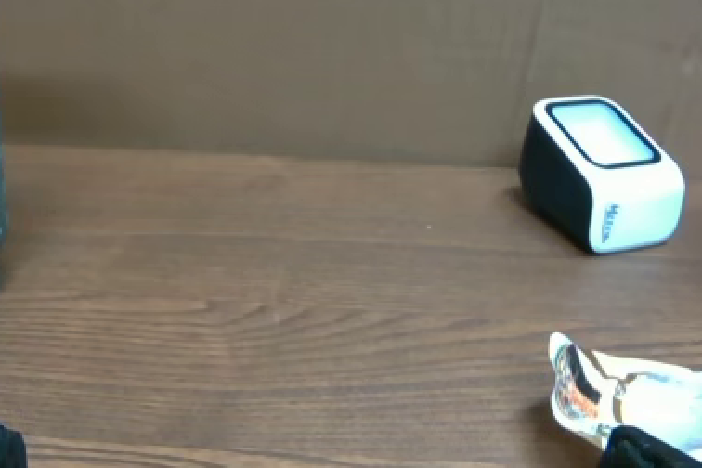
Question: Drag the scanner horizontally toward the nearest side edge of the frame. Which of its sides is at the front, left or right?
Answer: Right

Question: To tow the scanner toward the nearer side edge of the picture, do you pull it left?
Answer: No

